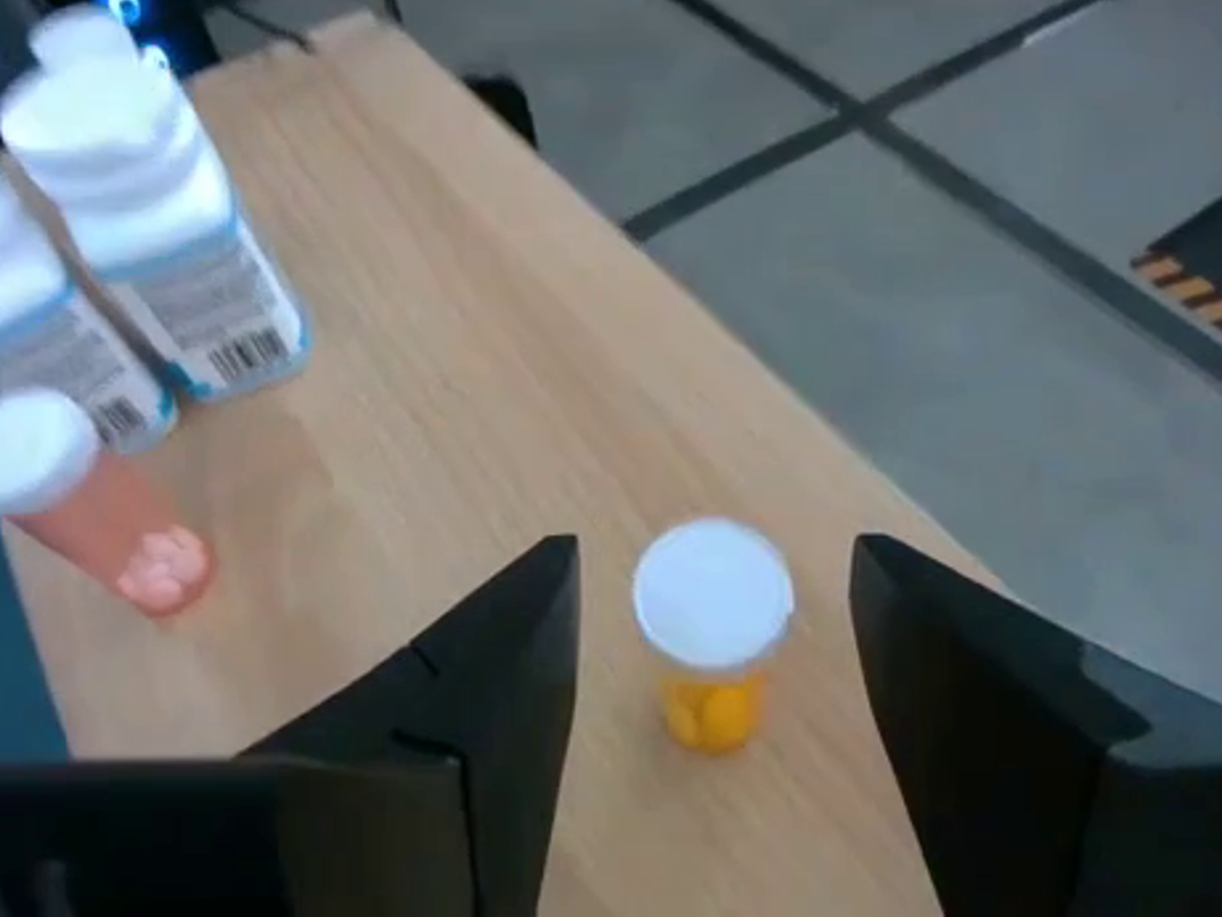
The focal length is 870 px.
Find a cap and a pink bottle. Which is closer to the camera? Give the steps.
Cap: at (80, 33), depth: about 25.6 cm
Pink bottle: at (27, 467), depth: about 16.5 cm
Compare the depths: 16.5 < 25.6
Closer: pink bottle
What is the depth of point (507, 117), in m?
0.542
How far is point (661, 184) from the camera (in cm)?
174.8
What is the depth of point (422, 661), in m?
0.071
